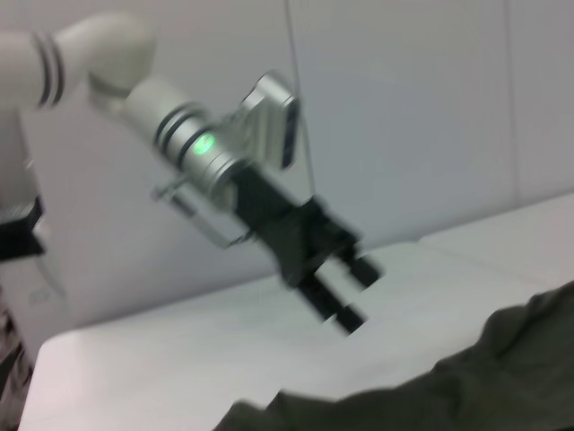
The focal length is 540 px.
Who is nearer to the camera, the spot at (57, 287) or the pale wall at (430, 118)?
pale wall at (430, 118)
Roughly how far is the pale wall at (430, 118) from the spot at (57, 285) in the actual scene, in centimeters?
116.3
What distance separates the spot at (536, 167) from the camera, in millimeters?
1005
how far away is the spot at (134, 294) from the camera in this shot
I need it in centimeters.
80.8
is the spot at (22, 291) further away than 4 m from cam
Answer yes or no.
no
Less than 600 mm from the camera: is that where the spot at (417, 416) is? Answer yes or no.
yes
